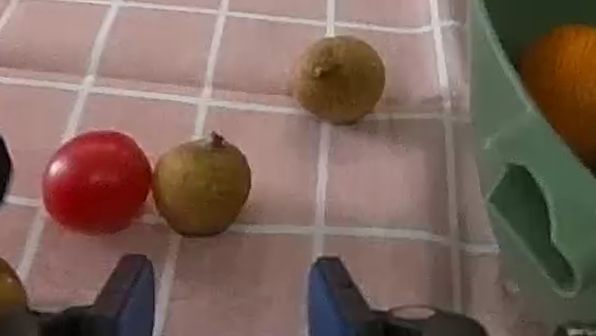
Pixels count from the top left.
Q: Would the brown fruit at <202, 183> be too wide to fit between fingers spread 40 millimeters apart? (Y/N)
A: N
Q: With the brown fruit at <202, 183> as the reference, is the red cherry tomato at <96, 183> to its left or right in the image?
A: Left
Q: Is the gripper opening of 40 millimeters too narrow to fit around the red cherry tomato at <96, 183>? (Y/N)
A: N
